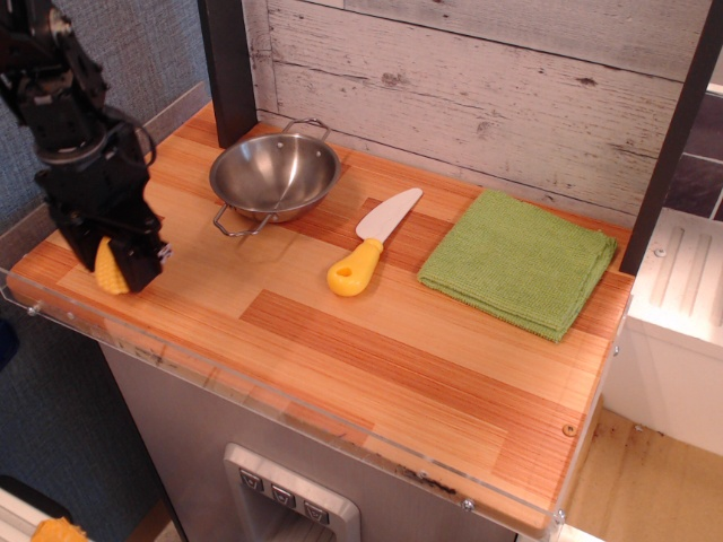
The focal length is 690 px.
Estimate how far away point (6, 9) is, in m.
0.294
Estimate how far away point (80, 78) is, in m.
0.353
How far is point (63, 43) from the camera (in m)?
0.336
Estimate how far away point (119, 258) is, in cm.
42.3
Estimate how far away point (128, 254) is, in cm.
41.6
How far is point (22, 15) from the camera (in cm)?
30.4
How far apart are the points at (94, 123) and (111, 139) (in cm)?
1.3
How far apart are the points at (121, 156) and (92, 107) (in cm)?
4.0
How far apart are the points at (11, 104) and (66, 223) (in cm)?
9.2
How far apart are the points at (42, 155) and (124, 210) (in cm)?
5.5
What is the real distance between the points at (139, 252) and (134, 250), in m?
0.005
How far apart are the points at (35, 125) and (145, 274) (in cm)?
11.9
